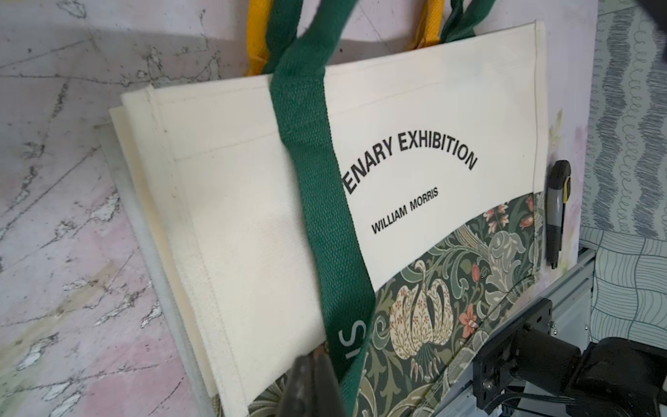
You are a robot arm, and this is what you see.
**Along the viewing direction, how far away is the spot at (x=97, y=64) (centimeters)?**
14.5cm.

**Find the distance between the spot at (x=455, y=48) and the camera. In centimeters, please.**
26.6cm.

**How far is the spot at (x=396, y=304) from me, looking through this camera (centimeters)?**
25.5cm.

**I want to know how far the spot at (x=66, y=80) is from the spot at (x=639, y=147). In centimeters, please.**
76.8cm.

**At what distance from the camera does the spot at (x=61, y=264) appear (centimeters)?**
15.0cm.

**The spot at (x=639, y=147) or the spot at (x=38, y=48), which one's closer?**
The spot at (x=38, y=48).

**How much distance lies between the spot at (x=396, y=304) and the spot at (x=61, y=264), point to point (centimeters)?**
21.0cm.

